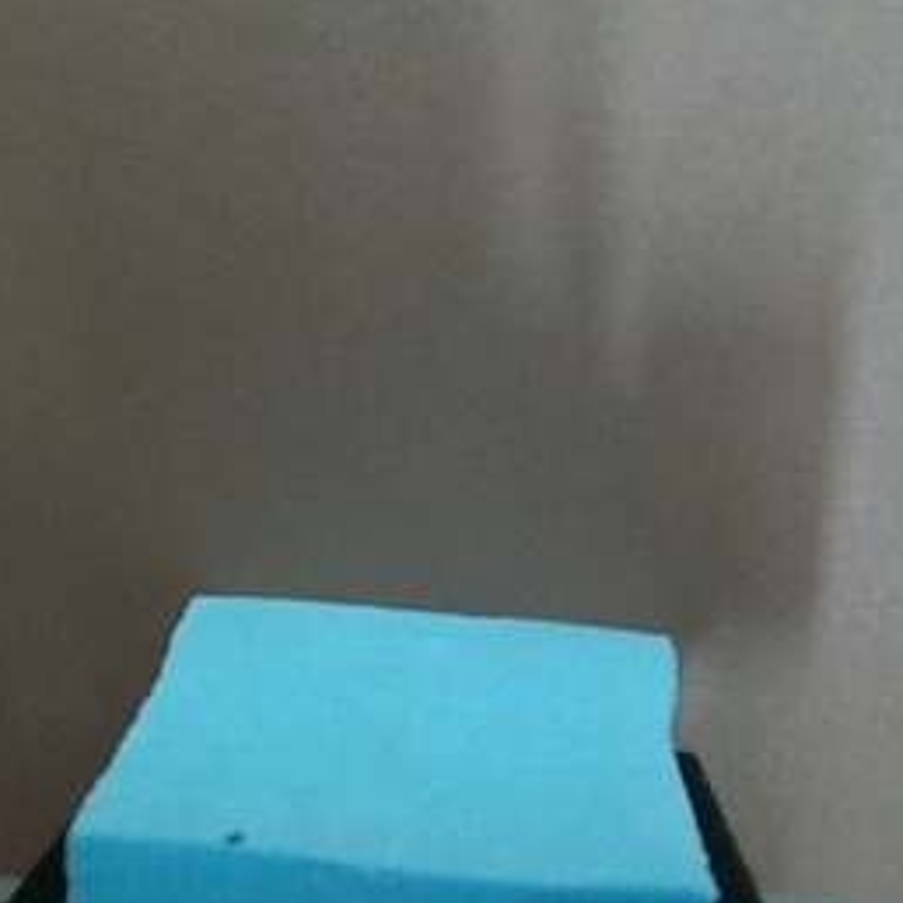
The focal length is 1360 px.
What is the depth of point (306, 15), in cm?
15.4
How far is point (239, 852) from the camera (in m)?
0.117
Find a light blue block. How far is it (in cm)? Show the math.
Pixel: (390, 883)
Edge pixels: (71, 885), (712, 885)
Size in pixels = 712 − 71 = 641 px
Actual size ≈ 5.6 cm
Depth = focal length × actual size ÷ size in pixels = 1360 × 5.6 ÷ 641 = 11.9 cm
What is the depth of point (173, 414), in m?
0.165
